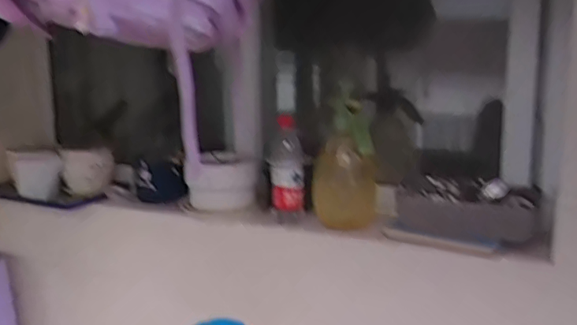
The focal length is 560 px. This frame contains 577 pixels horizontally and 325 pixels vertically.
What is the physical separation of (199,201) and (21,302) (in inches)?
24.69

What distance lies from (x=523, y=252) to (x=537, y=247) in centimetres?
4.6

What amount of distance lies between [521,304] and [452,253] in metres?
0.183

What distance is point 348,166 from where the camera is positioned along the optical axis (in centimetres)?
111.8

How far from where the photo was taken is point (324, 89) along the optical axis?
8.096 feet

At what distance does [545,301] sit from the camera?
3.497ft

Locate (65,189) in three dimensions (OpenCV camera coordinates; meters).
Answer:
(-0.569, 0.069, 1.427)

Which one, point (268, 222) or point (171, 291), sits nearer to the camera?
point (171, 291)

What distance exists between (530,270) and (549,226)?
92 millimetres

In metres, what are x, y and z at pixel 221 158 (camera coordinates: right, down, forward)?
(-0.163, -0.011, 1.363)

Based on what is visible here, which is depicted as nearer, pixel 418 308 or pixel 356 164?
pixel 356 164

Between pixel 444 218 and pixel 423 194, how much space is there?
0.067 metres

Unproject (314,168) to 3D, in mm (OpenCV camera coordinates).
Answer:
(55, 12, 1153)

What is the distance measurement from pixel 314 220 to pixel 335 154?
0.495ft

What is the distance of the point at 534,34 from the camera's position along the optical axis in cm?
104.5

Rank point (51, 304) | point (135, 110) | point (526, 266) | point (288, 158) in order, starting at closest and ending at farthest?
point (526, 266) < point (288, 158) < point (51, 304) < point (135, 110)

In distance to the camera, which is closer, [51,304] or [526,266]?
[526,266]

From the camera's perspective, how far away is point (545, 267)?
993mm

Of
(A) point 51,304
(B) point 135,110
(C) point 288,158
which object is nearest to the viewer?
(C) point 288,158

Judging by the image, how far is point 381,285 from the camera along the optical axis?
3.964 ft

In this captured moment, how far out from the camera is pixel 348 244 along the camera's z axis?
3.858 feet

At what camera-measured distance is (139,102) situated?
1.699m

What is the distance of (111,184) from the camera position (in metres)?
1.477
